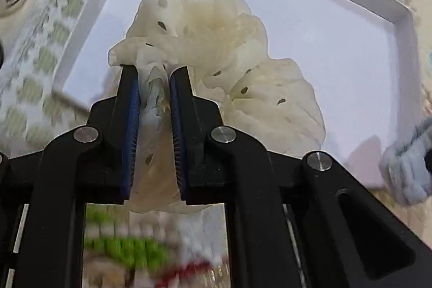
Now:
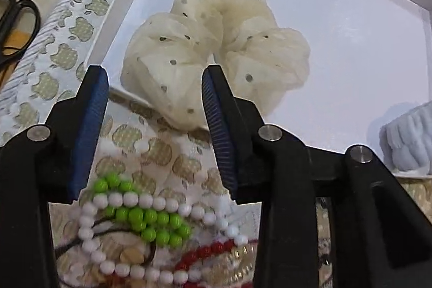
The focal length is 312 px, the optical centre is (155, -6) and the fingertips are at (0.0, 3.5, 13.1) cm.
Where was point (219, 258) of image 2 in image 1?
[196, 277]
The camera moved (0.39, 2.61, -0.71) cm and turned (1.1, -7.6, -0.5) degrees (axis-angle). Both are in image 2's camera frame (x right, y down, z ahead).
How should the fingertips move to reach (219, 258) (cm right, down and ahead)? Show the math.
Match in image 1: (196, 277)
Lens distortion: too large to triangulate
Estimated depth ~ 14.8 cm
Right of the camera ~ 4.2 cm
Down from the camera ~ 17.5 cm
Offset = (right, down, depth) - fingertips = (4.2, 17.5, 14.8) - (0.0, 3.5, 13.1) = (4.2, 14.0, 1.7) cm
Between the fingers? no
